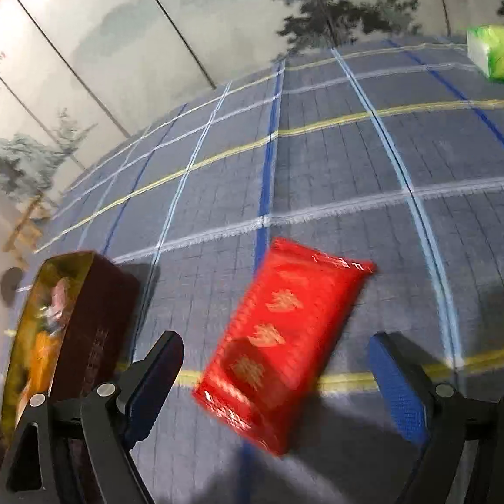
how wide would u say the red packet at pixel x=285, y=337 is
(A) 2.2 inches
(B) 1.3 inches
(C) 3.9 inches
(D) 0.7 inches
A
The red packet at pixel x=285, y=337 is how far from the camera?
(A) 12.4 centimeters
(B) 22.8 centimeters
A
